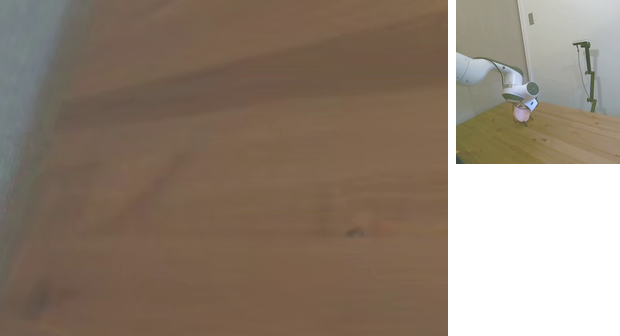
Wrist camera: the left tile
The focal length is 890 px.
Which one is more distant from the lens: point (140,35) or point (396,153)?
Point (140,35)
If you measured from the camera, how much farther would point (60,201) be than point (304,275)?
Around 16.9 centimetres
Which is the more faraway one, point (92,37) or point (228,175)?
Point (92,37)
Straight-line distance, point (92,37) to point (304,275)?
Around 28.1 centimetres
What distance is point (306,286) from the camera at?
Around 35.5 centimetres
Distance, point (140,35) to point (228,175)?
Around 15.1 centimetres
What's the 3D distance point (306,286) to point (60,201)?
Around 21.6 centimetres
